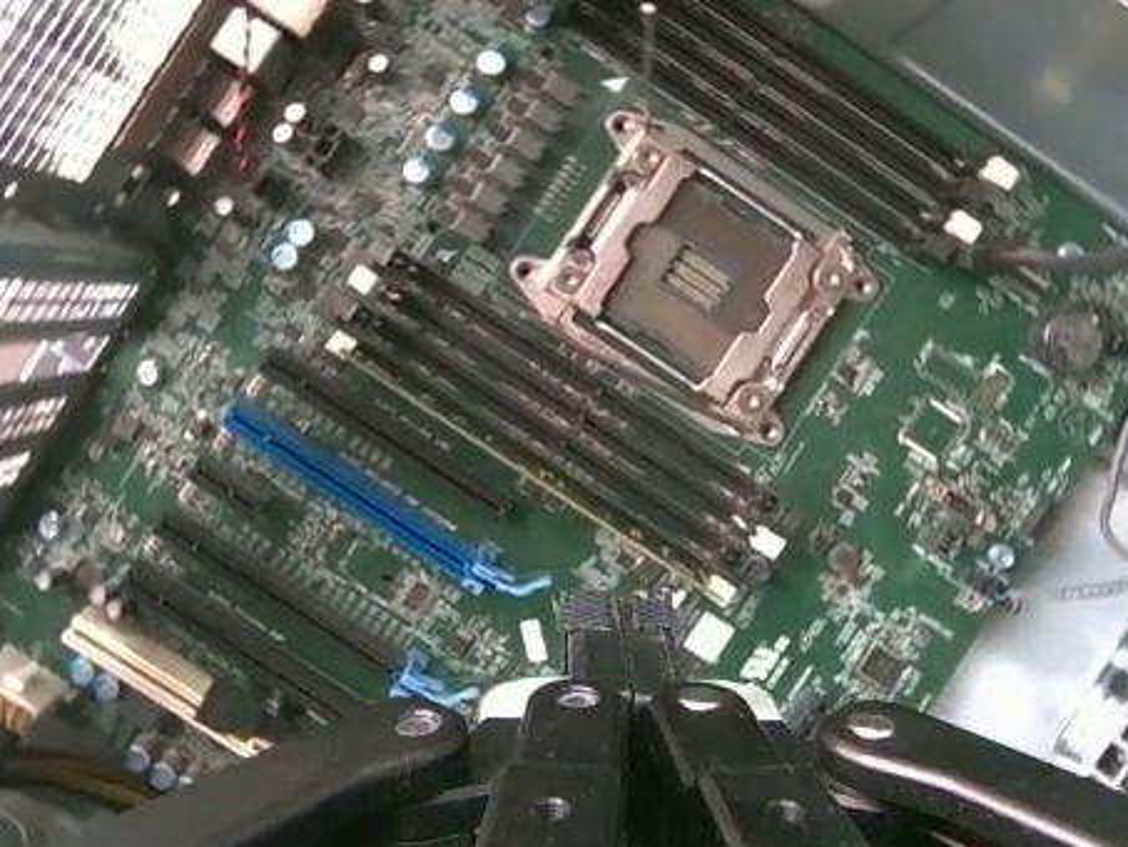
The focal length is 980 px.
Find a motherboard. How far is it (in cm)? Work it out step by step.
Pixel: (583, 280)
Edge pixels: (185, 214), (970, 637)
Size in the image = √((970 - 185)² + (637 - 214)²) = 892 px
Physical size ≈ 29.3 cm
Depth = focal length × physical size / size in the image = 980 × 29.3 / 892 = 32.2 cm
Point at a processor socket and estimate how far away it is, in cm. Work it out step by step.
Pixel: (693, 280)
Edge pixels: (585, 207), (807, 350)
Size in the image = √((807 - 585)² + (350 - 207)²) = 264 px
Physical size ≈ 8.5 cm
Depth = focal length × physical size / size in the image = 980 × 8.5 / 264 = 31.6 cm
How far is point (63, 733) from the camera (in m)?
0.31
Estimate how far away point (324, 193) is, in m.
0.32
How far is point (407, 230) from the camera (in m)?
0.32
